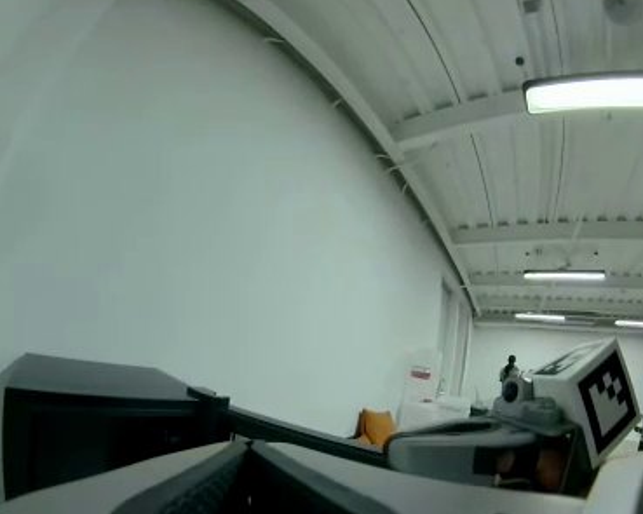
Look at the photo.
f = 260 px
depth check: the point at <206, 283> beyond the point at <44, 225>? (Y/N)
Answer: Y.
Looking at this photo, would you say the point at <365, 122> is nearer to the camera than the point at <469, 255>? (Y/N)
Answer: Y.
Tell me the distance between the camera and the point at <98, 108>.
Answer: 59.3cm.
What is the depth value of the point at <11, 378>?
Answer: 18.9cm.
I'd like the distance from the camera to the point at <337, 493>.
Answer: 5.6cm.
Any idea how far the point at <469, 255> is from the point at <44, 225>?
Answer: 468.3cm.
